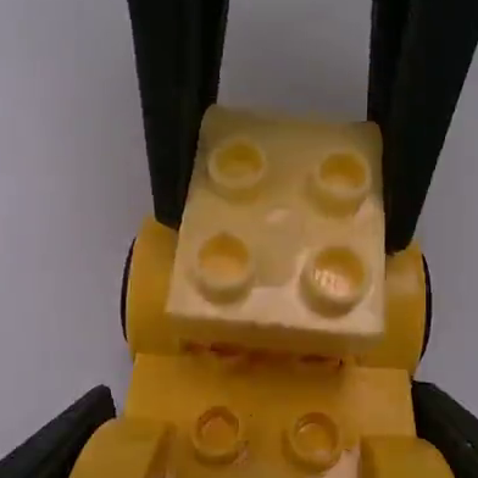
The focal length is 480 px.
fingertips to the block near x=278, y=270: right: 0.2cm / up: 3.7cm / back: 0.7cm
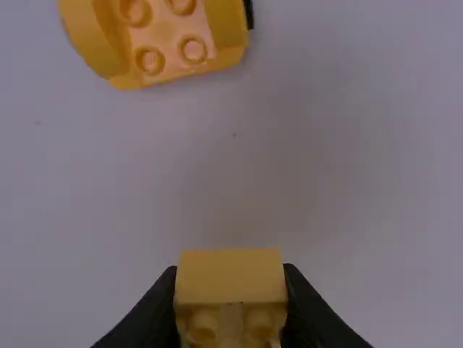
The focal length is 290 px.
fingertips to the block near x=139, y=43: left: 3.2cm / up: 7.2cm / forward: 3.4cm
